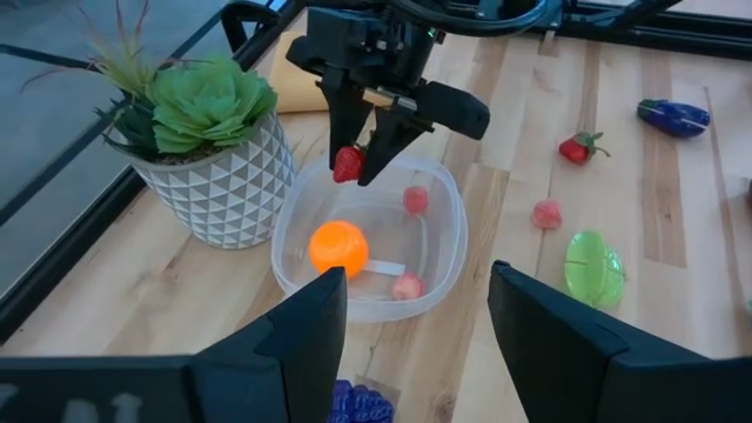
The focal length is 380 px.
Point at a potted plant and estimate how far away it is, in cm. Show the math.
Pixel: (196, 135)
Edges: (133, 167), (239, 66)
Span in pixels = sqrt((239 - 133)**2 + (167 - 66)**2) = 146 px
Physical span ~ 11.9 cm
Distance from the camera = focal length * physical span / span in pixels = 380 * 11.9 / 146 = 31.0 cm
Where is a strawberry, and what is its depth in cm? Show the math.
Pixel: (578, 148)
Edges: (578, 132), (586, 161)
Span in pixels = sqrt((586 - 578)**2 + (161 - 132)**2) = 30 px
Physical span ~ 3.3 cm
Distance from the camera = focal length * physical span / span in pixels = 380 * 3.3 / 30 = 41.8 cm
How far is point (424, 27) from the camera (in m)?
0.286
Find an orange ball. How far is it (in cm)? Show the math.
Pixel: (337, 246)
Edges: (311, 241), (367, 255)
Span in pixels = sqrt((367 - 311)**2 + (255 - 241)**2) = 58 px
Physical span ~ 5.1 cm
Distance from the camera = focal length * physical span / span in pixels = 380 * 5.1 / 58 = 33.4 cm
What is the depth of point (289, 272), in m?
0.377
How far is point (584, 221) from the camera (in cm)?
39.3
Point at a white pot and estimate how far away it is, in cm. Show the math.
Pixel: (223, 192)
Edges: (170, 207), (294, 169)
Span in pixels = sqrt((294 - 170)**2 + (207 - 169)**2) = 130 px
Physical span ~ 11.7 cm
Distance from the camera = focal length * physical span / span in pixels = 380 * 11.7 / 130 = 34.2 cm
